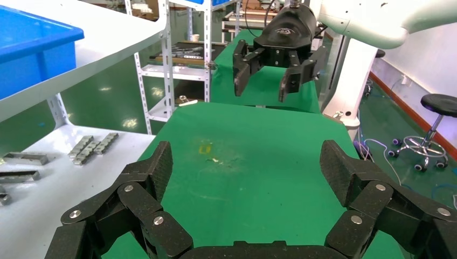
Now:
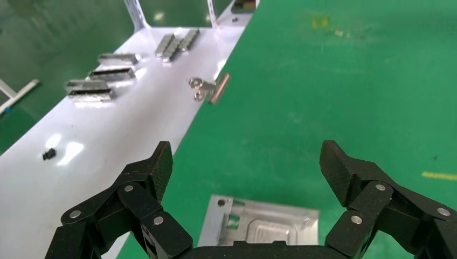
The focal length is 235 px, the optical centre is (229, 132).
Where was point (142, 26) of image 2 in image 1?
[64, 123]
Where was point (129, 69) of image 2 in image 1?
[35, 172]
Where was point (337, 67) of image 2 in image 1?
[205, 193]
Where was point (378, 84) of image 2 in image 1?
[228, 210]
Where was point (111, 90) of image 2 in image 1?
[6, 195]
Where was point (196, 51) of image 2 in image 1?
[110, 155]
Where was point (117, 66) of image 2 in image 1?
[23, 166]
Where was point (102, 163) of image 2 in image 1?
out of view
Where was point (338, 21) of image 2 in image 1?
[218, 149]
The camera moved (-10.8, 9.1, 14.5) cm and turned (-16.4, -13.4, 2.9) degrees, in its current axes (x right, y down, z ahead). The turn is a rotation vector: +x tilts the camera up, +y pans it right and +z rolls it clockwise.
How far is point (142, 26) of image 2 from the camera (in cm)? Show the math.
Match in image 1: (64, 123)
Lens distortion: small
With the camera's turn undone = (64, 123) rotated by (16.4, 13.4, -2.9) degrees = (129, 65)
Disparity in y = 65 - 26 = 39 px
Pixels from centre = 65 - 132 = -67 px
Depth = (focal length × move down - pixels from centre × move ahead) / disparity = (235 × 9.1 - (-67) × 14.5) / 39 = (2138.5 - (-971.5)) / 39 = 3110 / 39 = 79.7 cm
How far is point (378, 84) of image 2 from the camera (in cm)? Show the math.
Match in image 1: (228, 210)
Lens distortion: small
With the camera's turn undone = (228, 210) rotated by (16.4, 13.4, -2.9) degrees = (285, 139)
Disparity in x = 285 - 378 = -93 px
Pixels from centre = 285 - 229 = 56 px
Depth = (focal length × move right - pixels from centre × move ahead) / disparity = (235 × (-10.8) - 56 × 14.5) / (-93) = (-2538 - 812) / (-93) = -3350 / (-93) = 36.0 cm
